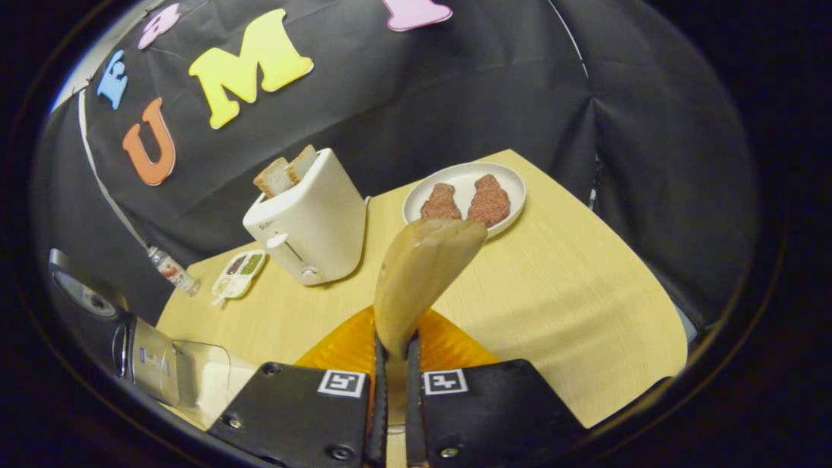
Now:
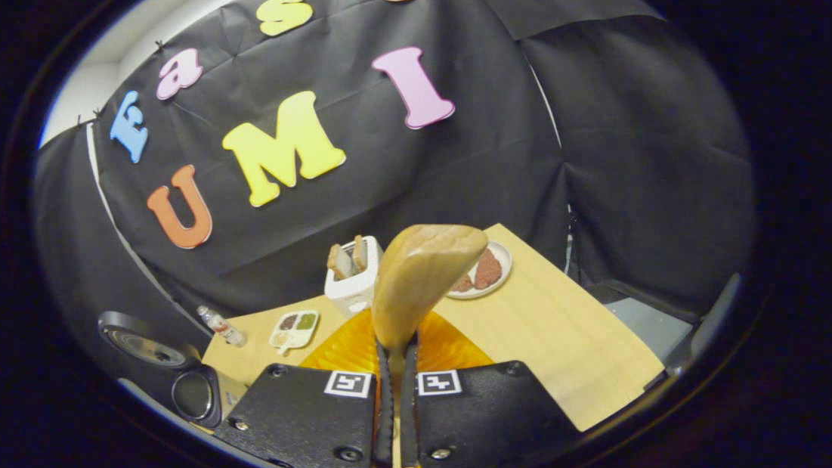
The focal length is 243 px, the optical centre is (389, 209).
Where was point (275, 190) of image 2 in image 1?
[235, 108]
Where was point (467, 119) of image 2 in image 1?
[469, 31]
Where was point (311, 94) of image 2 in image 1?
[281, 11]
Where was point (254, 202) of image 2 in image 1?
[214, 124]
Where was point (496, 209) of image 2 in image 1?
[506, 135]
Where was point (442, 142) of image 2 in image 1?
[436, 51]
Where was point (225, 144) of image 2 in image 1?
[191, 71]
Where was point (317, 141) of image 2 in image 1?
[282, 52]
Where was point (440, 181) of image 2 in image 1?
[431, 93]
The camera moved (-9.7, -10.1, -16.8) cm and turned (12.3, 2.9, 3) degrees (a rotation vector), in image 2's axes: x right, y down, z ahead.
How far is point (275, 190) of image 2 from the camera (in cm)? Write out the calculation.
Match in image 1: (235, 108)
Lens distortion: too large to triangulate
Depth by eye ≈ 70.4 cm
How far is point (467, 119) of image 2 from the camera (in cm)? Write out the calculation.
Match in image 1: (469, 31)
Lens distortion: too large to triangulate
Depth by eye ≈ 67.7 cm
